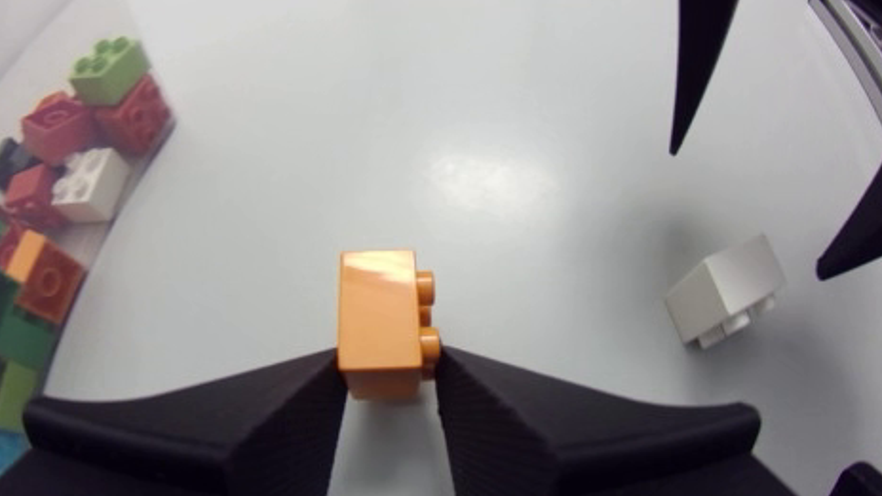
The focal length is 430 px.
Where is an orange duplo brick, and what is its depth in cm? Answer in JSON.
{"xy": [384, 320], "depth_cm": 9.7}
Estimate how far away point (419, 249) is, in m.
0.153
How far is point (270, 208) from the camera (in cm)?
17.1
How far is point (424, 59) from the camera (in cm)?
20.3
